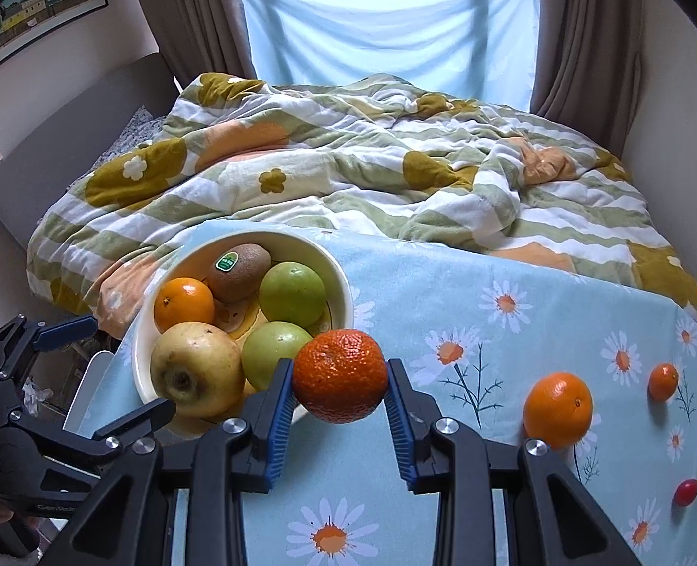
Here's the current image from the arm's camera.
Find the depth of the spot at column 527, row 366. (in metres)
0.216 metres
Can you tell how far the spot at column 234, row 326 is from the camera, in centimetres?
25.5 centimetres
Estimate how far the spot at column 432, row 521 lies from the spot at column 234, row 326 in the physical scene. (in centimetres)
22.5 centimetres
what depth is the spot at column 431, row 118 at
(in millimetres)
865 millimetres
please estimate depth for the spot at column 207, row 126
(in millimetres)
808 millimetres
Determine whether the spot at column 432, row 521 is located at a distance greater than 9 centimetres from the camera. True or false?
true
